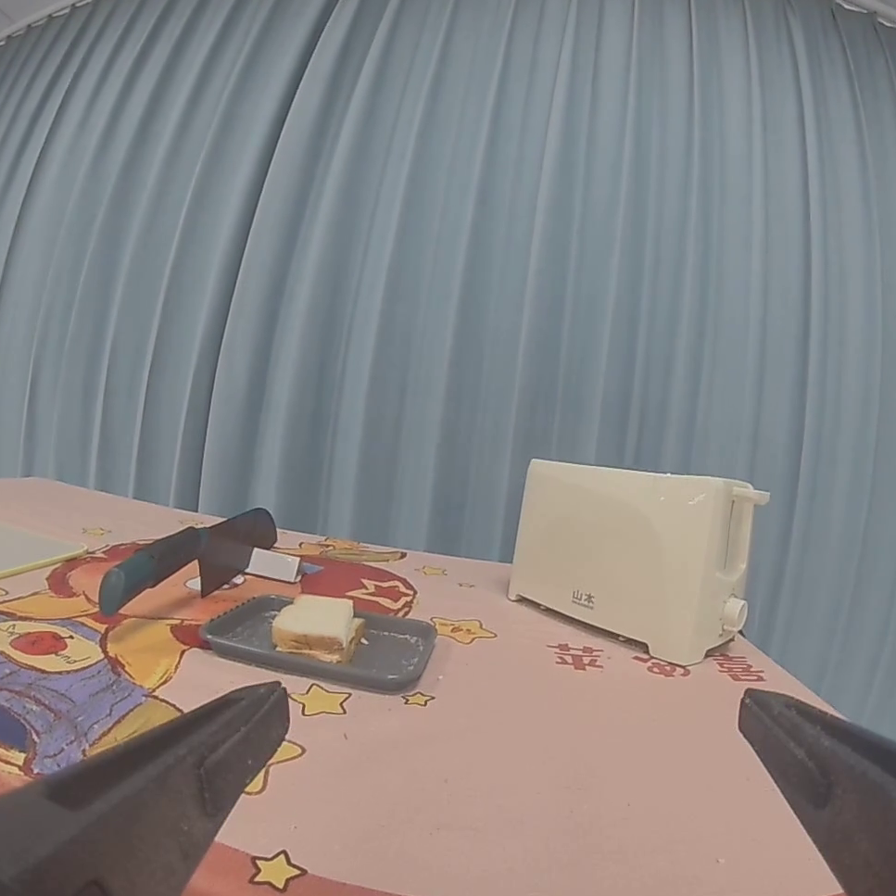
(1) If the cream toaster near (633, 555) marks the destination, how far should the grey tray near (390, 656) travel left/right, up/down and forward/back as the camera sees it? Round it.
Solution: right by 19 centimetres, up by 6 centimetres, forward by 8 centimetres
(2) Taking the teal handle as the fixed target, in which direction, right or left, must the grey tray near (390, 656) travel within the frame?
Solution: left
(3) Does the cream toaster measure wider than 30 centimetres? Return a boolean.
Solution: false
